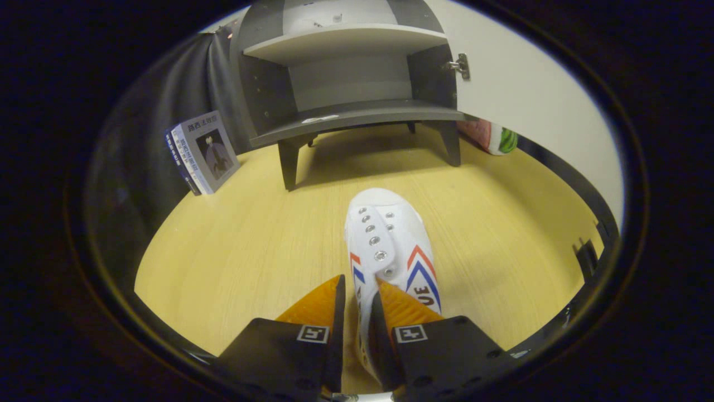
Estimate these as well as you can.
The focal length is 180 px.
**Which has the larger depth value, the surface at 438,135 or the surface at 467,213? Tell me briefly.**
The surface at 438,135 is deeper.

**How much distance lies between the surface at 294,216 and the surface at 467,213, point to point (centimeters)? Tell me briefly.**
roughly 25.8 cm

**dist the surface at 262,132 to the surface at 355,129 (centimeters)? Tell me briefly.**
About 41.4 cm, straight-line.

